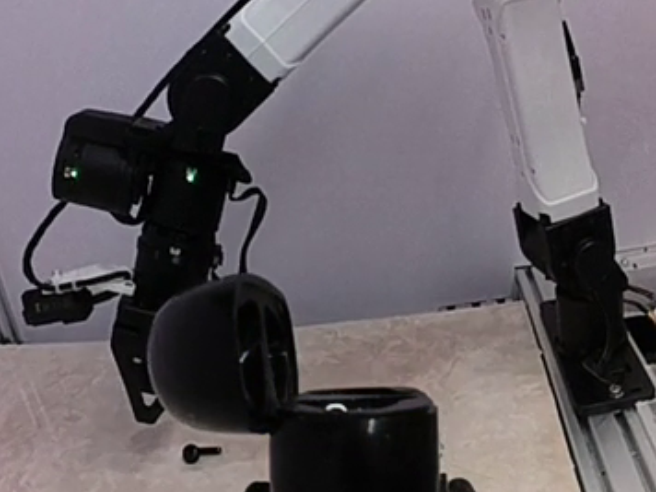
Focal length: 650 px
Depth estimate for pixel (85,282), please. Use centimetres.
45.7 centimetres.
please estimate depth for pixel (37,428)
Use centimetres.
61.7 centimetres.
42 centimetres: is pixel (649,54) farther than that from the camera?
Yes.
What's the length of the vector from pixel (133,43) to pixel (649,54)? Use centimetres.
61.6 centimetres.
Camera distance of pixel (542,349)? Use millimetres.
599 millimetres.
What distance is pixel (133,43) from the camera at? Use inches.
29.2 inches.
